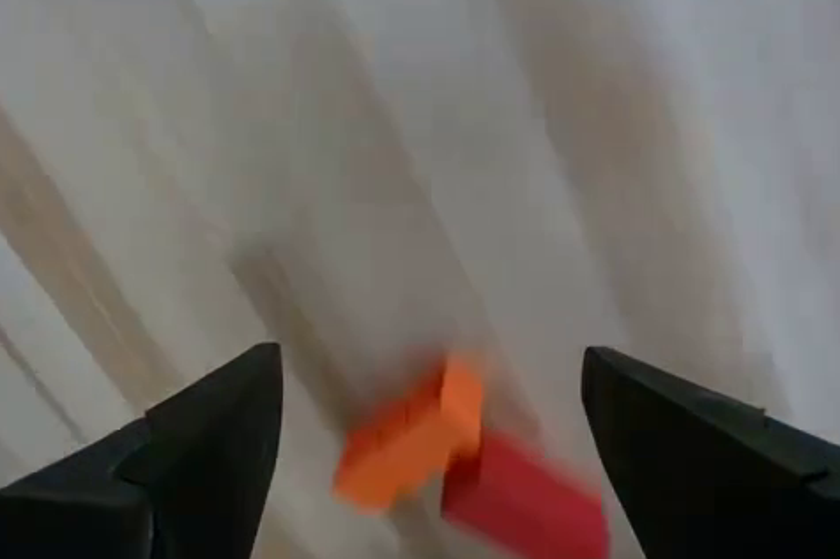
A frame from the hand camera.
Question: Determine if the end effector, advanced 20 cm along its pointing direction, would still be short of the red block at (513, 499). Yes or no?
Answer: No

Question: How far is the orange block at (423, 428) in front of your fingers, counting only the direction they point? Tell me briefly.
Answer: 7.8 cm or so.

Question: Q: in the tool frame, how should the end effector translate to align with the red block at (513, 499)? Tell me briefly.
Answer: Approximately 3.8 cm right and 9.8 cm down.

Question: What's the gripper-frame vertical offset between the gripper's line and the orange block at (423, 428)? Tell me briefly.
Answer: The orange block at (423, 428) is 7.0 cm down.

